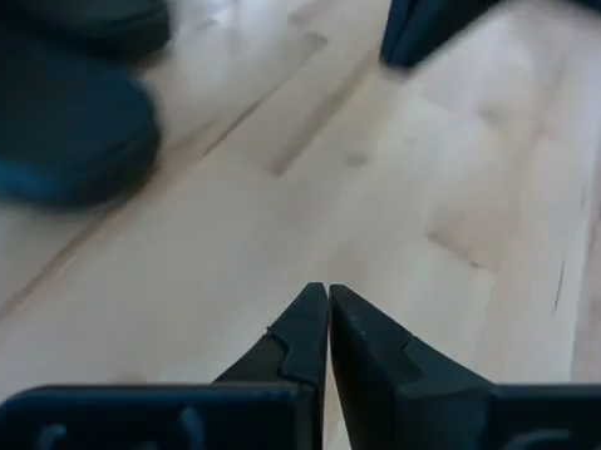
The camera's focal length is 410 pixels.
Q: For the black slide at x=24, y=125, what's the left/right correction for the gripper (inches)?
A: Estimate: 5.3 inches to the left.
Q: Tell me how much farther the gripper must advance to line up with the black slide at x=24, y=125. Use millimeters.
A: Roughly 96 millimeters ahead of the tips.
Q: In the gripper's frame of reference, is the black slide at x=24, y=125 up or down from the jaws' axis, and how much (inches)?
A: It's 1.4 inches up in the gripper's frame.
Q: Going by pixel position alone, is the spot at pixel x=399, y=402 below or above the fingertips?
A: In the photo, the spot at pixel x=399, y=402 is below the fingertips.
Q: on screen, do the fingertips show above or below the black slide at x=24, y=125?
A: In the picture, the fingertips are below the black slide at x=24, y=125.
